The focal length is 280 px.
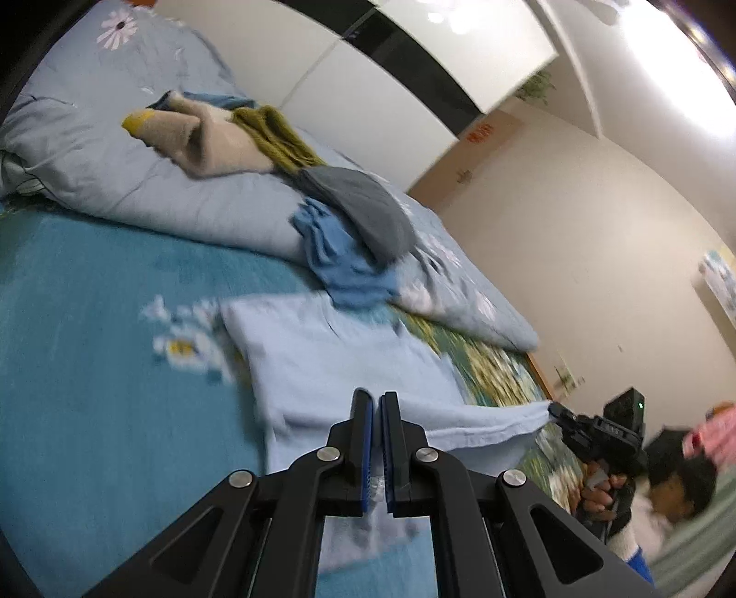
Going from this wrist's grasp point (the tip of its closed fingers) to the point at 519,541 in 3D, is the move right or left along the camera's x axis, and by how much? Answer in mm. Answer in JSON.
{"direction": "right", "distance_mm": 35}

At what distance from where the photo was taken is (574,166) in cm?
183.4

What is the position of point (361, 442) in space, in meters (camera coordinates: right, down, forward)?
(-0.003, 0.039, 0.088)

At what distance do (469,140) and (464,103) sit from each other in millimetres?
1653

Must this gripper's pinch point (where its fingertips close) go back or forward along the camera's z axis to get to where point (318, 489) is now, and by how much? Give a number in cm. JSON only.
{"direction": "back", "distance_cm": 6.4}

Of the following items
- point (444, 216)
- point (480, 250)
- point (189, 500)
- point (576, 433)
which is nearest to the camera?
point (189, 500)

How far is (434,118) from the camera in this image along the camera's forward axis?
1.405 metres

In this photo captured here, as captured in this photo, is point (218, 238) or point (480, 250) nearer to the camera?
point (218, 238)

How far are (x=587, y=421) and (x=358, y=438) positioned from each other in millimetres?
340

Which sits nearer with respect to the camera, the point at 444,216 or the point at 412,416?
the point at 412,416

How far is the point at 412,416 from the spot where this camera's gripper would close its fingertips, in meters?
0.068

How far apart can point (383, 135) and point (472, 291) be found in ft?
4.189

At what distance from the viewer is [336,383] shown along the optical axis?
0.289m

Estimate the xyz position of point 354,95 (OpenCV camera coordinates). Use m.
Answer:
(-0.094, -1.250, 1.180)

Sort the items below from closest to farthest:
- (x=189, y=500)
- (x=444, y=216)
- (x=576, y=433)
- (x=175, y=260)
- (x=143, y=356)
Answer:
1. (x=189, y=500)
2. (x=143, y=356)
3. (x=175, y=260)
4. (x=576, y=433)
5. (x=444, y=216)

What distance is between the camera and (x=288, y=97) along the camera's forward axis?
107.9cm

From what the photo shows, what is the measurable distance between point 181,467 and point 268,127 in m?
0.601

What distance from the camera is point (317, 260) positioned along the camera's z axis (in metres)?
0.393

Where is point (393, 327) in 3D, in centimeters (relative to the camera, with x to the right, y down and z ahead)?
(3.7, 0.7, 47.5)

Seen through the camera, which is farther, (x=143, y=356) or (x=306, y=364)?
(x=306, y=364)

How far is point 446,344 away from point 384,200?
12.55 inches

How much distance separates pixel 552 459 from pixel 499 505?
0.755m

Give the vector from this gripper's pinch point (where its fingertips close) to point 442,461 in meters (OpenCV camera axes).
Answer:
(0.022, 0.008, -0.053)

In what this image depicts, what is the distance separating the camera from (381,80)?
1.137m

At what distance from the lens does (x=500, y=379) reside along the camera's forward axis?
68.1 centimetres

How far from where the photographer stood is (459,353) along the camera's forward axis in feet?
1.970

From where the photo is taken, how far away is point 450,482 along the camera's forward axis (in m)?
0.067
